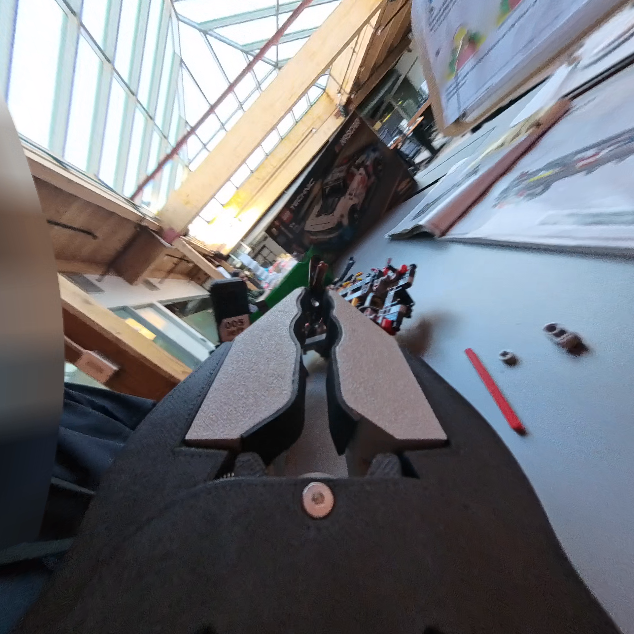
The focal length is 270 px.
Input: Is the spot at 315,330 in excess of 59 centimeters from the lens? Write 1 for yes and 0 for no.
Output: 0
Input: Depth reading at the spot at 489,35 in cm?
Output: About 34.0 centimeters from the camera.
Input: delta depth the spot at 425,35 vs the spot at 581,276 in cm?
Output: 27.2 centimeters, approximately.
